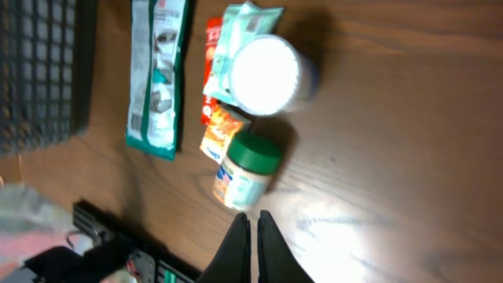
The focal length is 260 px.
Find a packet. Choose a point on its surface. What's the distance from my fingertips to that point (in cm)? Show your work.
Where the fingertips would meet: at (248, 234), depth ≈ 9.5 cm
Packet: at (228, 122), depth ≈ 34.2 cm
Ahead = object depth - fingertip depth = 34.2 - 9.5 = 24.7 cm
Right of the fingertips ≈ -2.8 cm
Down from the fingertips ≈ -5.9 cm
Total distance = √(ahead² + right² + down²) = √(24.7² + (-2.8)² + (-5.9)²) = 25.5 cm
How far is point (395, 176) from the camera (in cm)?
27.5
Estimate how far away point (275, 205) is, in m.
0.35
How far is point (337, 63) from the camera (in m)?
0.29
